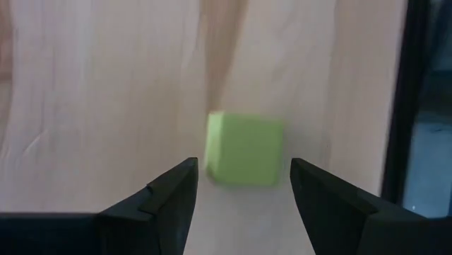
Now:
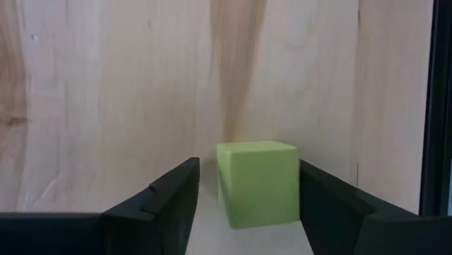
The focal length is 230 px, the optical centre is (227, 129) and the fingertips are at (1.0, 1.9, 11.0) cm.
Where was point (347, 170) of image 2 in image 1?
[319, 142]
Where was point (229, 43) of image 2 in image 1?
[216, 20]
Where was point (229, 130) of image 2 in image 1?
[212, 99]
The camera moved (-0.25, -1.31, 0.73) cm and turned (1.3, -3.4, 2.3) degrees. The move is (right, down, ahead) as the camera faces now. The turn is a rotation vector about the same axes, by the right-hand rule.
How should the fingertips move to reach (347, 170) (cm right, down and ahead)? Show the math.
In image 1: (319, 142)
Lens distortion: small
With the camera's turn undone = (319, 142) rotated by (-1.3, 3.4, -2.3) degrees = (336, 144)
Shift in y = 144 - 170 = -26 px
Pixels from centre = 144 - 129 = 15 px
Depth = (focal length * move down - pixels from centre * move ahead) / shift = (230 * (-1.31) - 15 * 0.73) / (-26) = (-301.3 - 10.95) / (-26) = -312.25 / (-26) = 12.0 cm
Right of the camera = (x - centre x) * depth / focal length = (347 - 227) * 12.0 / 230 = 6.3 cm
Down from the camera = (y - centre y) * depth / focal length = (170 - 129) * 12.0 / 230 = 2.1 cm
Offset = (right, down, depth) - fingertips = (6.3, 2.1, 12.0) - (1.0, 1.9, 11.0) = (5.3, 0.2, 1.0) cm
Between the fingers? no
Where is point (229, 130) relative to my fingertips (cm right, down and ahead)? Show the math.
In image 1: (212, 99)
Lens distortion: small
With the camera's turn undone = (212, 99) rotated by (-1.3, 3.4, -2.3) degrees = (225, 105)
Shift in y = 105 - 130 = -25 px
Pixels from centre = 105 - 129 = -24 px
Depth = (focal length * move down - pixels from centre * move ahead) / shift = (230 * (-1.31) - (-24) * 0.73) / (-25) = (-301.3 - (-17.52)) / (-25) = -283.78 / (-25) = 11.4 cm
Right of the camera = (x - centre x) * depth / focal length = (229 - 227) * 11.4 / 230 = 0.1 cm
Down from the camera = (y - centre y) * depth / focal length = (130 - 129) * 11.4 / 230 = 0.0 cm
Offset = (right, down, depth) - fingertips = (0.1, 0.0, 11.4) - (1.0, 1.9, 11.0) = (-0.9, -1.9, 0.4) cm
Between the fingers? maybe
